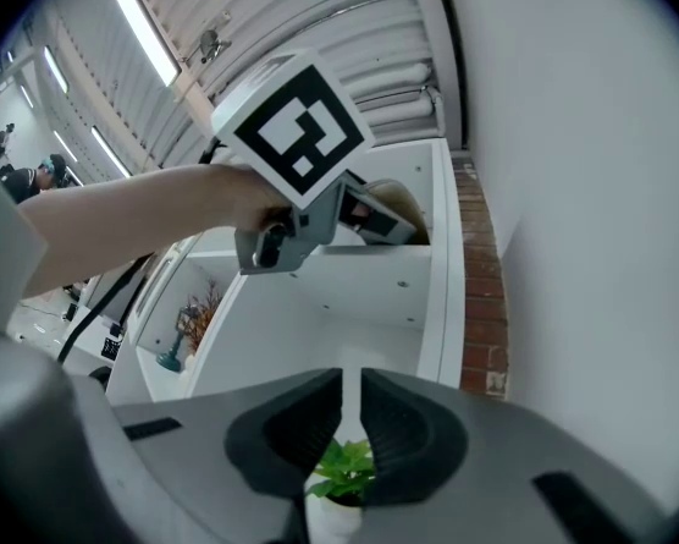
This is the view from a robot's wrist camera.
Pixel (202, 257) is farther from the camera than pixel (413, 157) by 7.5 cm.
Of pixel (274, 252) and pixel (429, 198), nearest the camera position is pixel (274, 252).
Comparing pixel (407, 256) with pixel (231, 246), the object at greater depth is pixel (231, 246).
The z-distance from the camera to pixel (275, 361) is 31.7 cm.
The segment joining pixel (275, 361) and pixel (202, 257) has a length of 33.1 cm.
